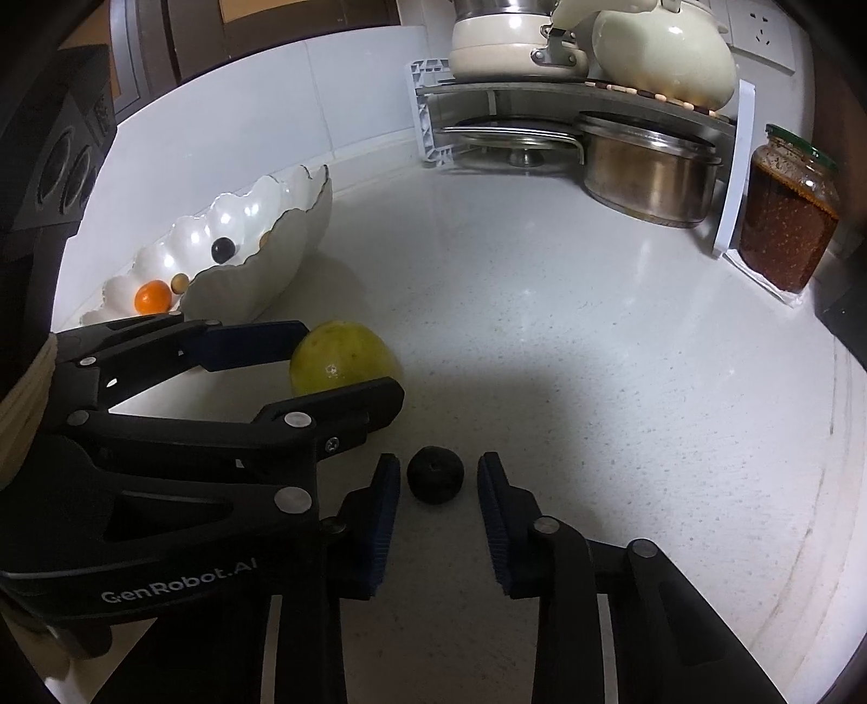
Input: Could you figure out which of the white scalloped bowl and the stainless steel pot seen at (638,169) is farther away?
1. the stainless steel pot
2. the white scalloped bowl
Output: 2
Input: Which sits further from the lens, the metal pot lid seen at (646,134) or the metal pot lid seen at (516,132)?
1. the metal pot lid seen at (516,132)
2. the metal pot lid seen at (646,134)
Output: 1
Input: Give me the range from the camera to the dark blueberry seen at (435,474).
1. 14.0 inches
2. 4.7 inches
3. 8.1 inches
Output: 2
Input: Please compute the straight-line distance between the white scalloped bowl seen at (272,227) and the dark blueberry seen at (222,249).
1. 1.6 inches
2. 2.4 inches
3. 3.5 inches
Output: 2
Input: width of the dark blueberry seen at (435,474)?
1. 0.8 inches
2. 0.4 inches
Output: 1
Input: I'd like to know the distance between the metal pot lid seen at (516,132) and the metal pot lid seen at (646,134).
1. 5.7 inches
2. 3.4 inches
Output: 1
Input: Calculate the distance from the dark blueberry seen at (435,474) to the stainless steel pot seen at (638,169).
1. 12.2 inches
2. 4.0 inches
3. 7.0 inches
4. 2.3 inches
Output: 1
